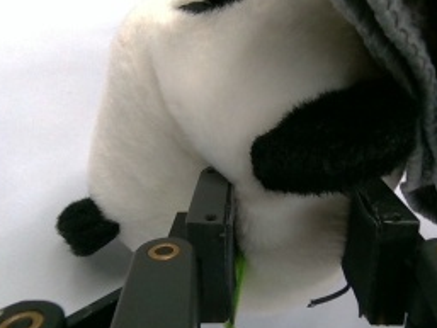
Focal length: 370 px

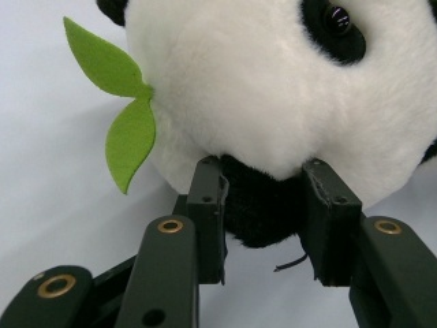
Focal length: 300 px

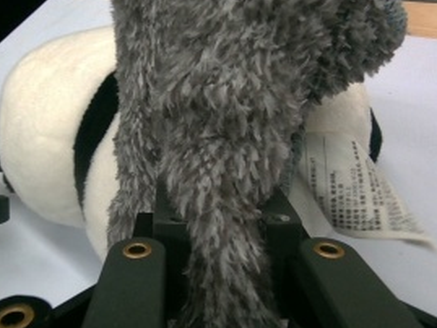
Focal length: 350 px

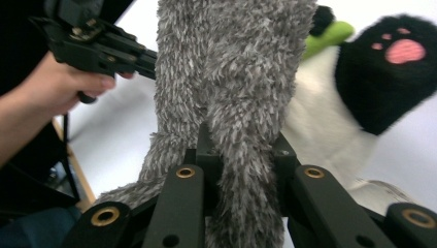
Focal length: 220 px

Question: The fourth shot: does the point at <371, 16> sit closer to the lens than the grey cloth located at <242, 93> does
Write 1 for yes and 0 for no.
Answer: 0

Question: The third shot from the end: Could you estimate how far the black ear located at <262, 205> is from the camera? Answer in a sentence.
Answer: The depth of the black ear located at <262, 205> is 10.6 cm.

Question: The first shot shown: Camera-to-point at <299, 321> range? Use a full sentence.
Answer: The distance from the camera to the point at <299, 321> comes out to 18.0 cm.

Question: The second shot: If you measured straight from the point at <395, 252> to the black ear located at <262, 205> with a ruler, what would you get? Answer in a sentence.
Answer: The vector from the point at <395, 252> to the black ear located at <262, 205> has a length of 5.2 cm.

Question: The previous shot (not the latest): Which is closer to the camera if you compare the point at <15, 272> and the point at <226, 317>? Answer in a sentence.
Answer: Comparing the point at <15, 272> and the point at <226, 317>, the smaller distance from the camera belongs to the point at <226, 317>.

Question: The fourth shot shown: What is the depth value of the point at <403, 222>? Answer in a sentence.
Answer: Seen from the camera, the point at <403, 222> lies at a depth of 5.3 cm.

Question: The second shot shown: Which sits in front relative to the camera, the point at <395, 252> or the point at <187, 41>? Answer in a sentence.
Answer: In the depth comparison of the point at <395, 252> and the point at <187, 41>, the closer one is the point at <395, 252>.

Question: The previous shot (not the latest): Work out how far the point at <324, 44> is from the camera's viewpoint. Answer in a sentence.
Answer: From the lens, the point at <324, 44> is about 8.6 cm away.

